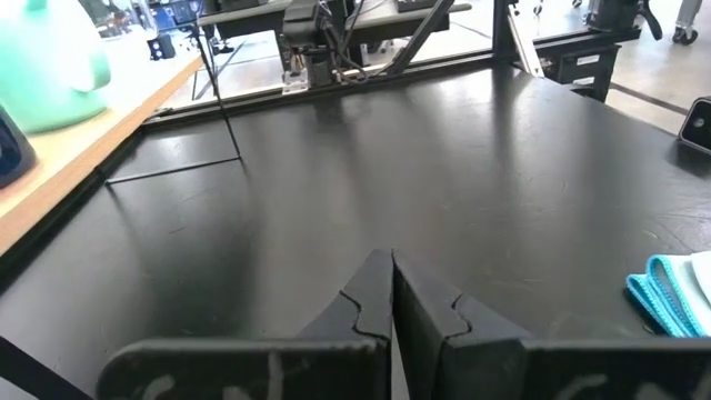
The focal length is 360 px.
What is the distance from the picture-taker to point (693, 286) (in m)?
0.214

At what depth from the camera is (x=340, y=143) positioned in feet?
1.695

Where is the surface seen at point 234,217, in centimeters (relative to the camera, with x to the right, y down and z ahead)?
(-13.7, 1.5, 39.8)

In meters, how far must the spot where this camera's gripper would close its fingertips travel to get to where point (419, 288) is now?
0.033

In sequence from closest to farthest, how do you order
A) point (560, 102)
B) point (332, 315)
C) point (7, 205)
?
point (332, 315) < point (7, 205) < point (560, 102)

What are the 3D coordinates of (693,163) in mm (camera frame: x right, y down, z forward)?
(328, -39, 348)

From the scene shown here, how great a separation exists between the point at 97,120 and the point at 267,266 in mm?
172

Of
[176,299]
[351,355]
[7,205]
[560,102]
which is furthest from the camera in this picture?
[560,102]

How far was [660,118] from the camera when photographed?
238.0cm

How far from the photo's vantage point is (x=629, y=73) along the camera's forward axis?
303.2 cm

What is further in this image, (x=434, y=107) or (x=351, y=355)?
(x=434, y=107)

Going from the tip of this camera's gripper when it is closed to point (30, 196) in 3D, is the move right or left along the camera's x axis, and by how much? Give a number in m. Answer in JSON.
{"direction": "left", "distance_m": 0.167}

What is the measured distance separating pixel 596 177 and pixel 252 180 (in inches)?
15.29

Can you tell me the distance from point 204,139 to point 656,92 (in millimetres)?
3293

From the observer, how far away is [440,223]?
0.334 meters

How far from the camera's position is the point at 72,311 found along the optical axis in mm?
312

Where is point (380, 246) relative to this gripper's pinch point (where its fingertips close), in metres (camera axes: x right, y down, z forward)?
(0.009, 0.019, 0.211)

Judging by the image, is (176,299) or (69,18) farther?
(176,299)

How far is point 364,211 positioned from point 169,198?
0.268 metres

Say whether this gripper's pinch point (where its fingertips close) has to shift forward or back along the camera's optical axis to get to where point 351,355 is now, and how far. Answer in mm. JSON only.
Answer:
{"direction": "back", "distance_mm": 75}

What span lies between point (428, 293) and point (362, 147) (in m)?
0.432

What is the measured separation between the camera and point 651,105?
2562 millimetres

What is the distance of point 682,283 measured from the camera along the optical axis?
216mm

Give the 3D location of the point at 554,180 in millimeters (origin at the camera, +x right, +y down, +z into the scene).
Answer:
(198, -23, 361)

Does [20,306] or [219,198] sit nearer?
[20,306]

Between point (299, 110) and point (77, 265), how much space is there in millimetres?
422

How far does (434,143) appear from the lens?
471mm
